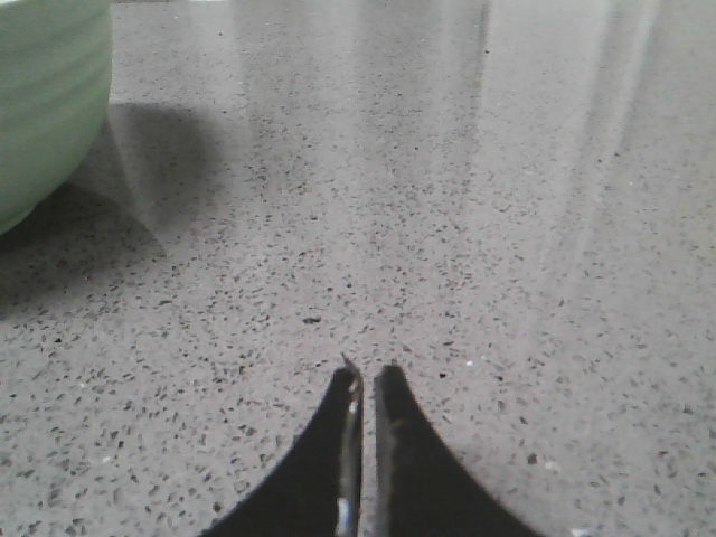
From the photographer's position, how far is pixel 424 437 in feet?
0.275

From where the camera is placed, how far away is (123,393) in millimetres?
166

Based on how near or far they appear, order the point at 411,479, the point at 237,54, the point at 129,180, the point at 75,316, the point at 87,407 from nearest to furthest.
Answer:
the point at 411,479 < the point at 87,407 < the point at 75,316 < the point at 129,180 < the point at 237,54

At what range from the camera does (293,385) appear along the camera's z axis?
0.550ft

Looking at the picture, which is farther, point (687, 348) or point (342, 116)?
point (342, 116)

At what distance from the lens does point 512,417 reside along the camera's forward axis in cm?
15.7

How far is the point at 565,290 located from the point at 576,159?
0.359 ft

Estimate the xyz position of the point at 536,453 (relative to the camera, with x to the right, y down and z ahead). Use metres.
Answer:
(0.047, 0.053, 0.148)

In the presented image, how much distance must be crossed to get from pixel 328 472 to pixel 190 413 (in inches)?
3.82

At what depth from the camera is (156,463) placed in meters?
0.147

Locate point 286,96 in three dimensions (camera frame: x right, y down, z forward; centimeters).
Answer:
(-5.0, -10.5, 36.0)

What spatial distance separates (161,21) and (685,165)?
45.3cm

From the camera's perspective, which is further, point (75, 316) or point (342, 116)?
point (342, 116)

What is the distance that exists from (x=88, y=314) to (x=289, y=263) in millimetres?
73

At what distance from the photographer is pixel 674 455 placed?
0.147 metres

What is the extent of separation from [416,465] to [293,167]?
0.730ft

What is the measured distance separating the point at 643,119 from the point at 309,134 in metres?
0.195

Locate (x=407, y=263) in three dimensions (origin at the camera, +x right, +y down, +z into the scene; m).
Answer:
(0.018, 0.003, 0.216)

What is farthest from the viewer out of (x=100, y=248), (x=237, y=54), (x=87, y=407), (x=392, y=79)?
(x=237, y=54)

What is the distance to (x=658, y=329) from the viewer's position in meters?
0.185

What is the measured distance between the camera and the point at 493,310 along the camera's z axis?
194 millimetres

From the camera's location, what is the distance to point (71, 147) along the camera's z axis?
21.3cm

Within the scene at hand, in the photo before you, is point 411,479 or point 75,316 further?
point 75,316
